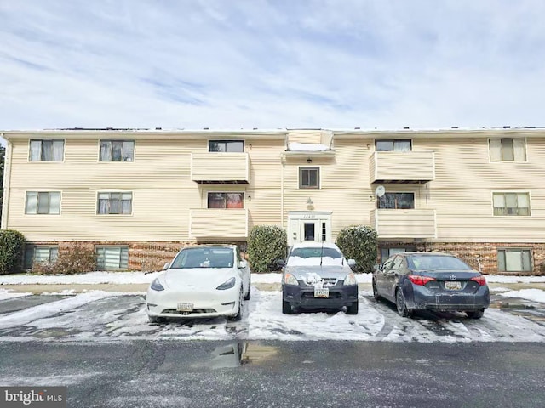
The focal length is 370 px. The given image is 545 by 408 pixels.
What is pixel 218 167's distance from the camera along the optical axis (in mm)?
19234

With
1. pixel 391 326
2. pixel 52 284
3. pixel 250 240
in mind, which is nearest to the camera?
pixel 391 326

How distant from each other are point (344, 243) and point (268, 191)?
5.13m

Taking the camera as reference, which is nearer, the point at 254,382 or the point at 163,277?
the point at 254,382

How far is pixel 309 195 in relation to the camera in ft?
66.2

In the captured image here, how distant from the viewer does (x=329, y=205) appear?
20062 millimetres

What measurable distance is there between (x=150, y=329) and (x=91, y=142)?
53.6 feet

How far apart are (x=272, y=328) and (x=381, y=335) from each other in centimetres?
200

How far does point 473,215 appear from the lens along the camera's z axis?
19.8 meters

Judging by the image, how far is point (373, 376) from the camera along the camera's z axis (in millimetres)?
4578

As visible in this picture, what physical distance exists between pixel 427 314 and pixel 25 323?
8723 mm

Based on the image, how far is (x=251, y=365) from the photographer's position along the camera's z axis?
500 cm

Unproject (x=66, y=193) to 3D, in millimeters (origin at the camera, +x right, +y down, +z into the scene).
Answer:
(-11105, -575, 20000)

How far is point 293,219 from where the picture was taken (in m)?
19.9

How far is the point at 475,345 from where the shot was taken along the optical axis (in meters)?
6.05

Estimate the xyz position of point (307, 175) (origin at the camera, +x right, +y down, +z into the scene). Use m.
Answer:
(1.95, -1.58, 20.45)

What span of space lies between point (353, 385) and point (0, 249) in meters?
19.6

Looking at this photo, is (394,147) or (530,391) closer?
(530,391)

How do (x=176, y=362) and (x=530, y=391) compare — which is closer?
(x=530, y=391)

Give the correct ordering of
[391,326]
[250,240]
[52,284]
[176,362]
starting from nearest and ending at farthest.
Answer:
[176,362], [391,326], [52,284], [250,240]

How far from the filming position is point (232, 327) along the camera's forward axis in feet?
23.5

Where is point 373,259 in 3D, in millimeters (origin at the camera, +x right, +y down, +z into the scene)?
(4832, 2671, 17734)

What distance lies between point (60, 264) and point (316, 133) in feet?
51.7
